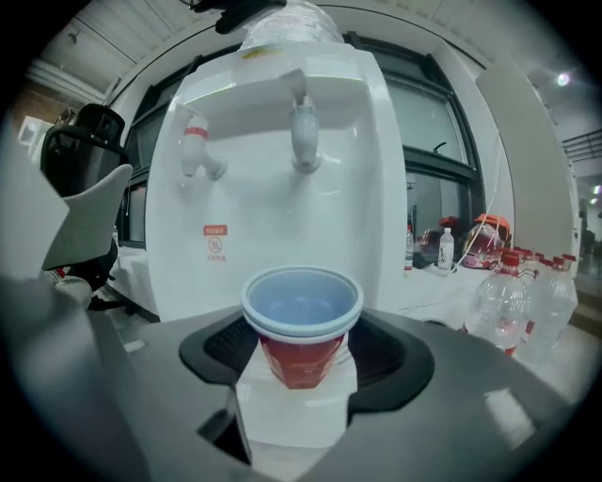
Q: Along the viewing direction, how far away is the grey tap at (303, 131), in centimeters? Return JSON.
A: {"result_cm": 9.5}
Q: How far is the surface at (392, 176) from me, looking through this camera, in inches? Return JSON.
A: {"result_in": 4.6}
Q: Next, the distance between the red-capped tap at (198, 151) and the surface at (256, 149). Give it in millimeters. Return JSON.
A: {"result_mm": 64}
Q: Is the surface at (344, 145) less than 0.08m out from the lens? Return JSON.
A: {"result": false}
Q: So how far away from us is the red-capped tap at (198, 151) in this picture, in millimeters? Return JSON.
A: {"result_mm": 106}
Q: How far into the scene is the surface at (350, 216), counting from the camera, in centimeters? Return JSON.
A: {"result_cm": 14.2}
